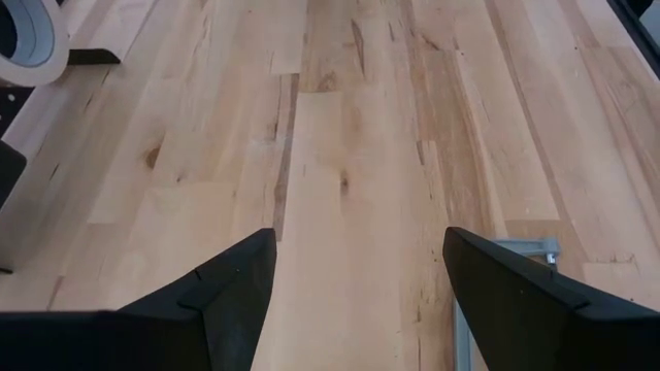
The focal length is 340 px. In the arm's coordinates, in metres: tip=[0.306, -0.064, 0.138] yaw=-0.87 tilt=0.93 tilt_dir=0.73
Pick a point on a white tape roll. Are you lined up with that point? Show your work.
White tape roll: pixel (35, 66)
Spot straight below the gripper: (357, 330)
Error right in the image ≈ -0.293 m
Error up in the image ≈ 0.221 m
Image right, in the arm's axes = (cos(yaw), sin(yaw)) = (cos(-0.87), sin(-0.87)) = (0.645, -0.764)
Image up, in the arm's axes = (-sin(yaw), cos(yaw)) = (0.764, 0.645)
Move = error right × image right + error up × image up = -0.293 × (0.645, -0.764) + 0.221 × (0.764, 0.645) = (-0.020, 0.366) m
New position = tip + move = (0.306, -0.064) + (-0.020, 0.366) = (0.286, 0.302) m
Length of the move = √((-0.020)² + 0.366²) = 0.367 m
Lined up (within 0.02 m)? 0.367 ≥ 0.02, so no
